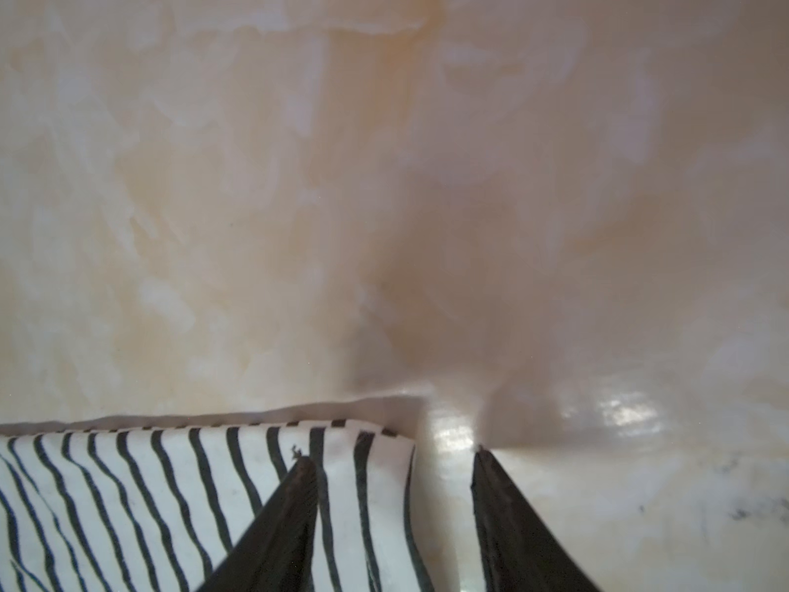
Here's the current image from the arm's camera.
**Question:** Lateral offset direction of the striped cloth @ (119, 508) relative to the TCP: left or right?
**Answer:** left

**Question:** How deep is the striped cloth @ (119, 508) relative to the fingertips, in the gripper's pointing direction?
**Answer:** 3.4 cm

